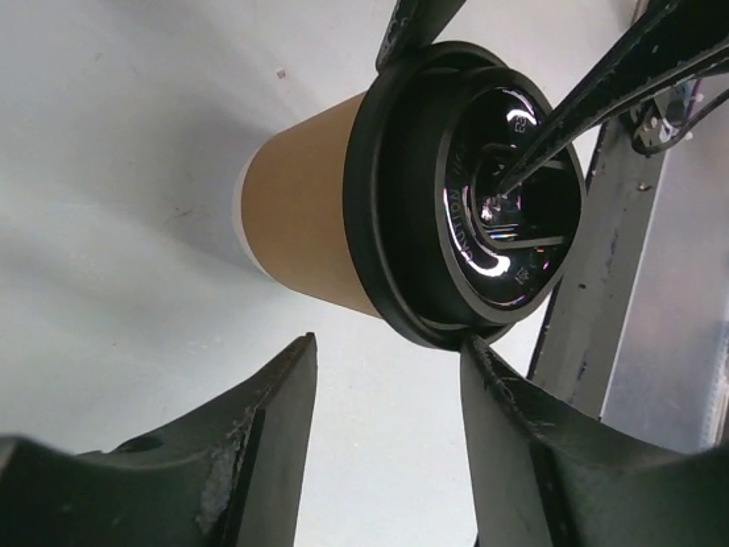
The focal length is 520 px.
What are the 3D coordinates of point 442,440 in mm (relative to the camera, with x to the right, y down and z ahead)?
(44, 95, 286)

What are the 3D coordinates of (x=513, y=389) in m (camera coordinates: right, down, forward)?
(0.029, 0.023, 0.099)

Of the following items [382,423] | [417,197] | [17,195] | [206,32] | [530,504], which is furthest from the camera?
[382,423]

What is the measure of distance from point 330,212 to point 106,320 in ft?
0.29

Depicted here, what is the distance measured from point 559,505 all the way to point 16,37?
0.18m

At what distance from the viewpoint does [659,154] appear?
481mm

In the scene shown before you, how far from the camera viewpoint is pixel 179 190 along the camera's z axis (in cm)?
18.3

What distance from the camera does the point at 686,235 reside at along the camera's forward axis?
55.7 cm

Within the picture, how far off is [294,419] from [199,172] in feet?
0.35

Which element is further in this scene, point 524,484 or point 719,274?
point 719,274

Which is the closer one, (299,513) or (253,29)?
(253,29)

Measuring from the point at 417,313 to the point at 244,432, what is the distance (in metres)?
0.07

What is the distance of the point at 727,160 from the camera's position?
659mm

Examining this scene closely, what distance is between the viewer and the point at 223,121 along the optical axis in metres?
0.19

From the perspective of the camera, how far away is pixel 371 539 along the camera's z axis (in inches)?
9.93

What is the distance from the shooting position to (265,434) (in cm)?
9.1

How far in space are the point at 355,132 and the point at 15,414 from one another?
128 mm

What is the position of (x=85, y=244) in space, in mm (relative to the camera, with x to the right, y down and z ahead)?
(-87, -9, 164)

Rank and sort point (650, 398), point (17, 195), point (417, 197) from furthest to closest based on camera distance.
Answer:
1. point (650, 398)
2. point (17, 195)
3. point (417, 197)

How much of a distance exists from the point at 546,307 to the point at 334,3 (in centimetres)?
24.1

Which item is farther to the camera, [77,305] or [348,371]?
[348,371]

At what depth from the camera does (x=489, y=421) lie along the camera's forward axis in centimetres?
9.9

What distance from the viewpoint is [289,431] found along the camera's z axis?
11.1cm
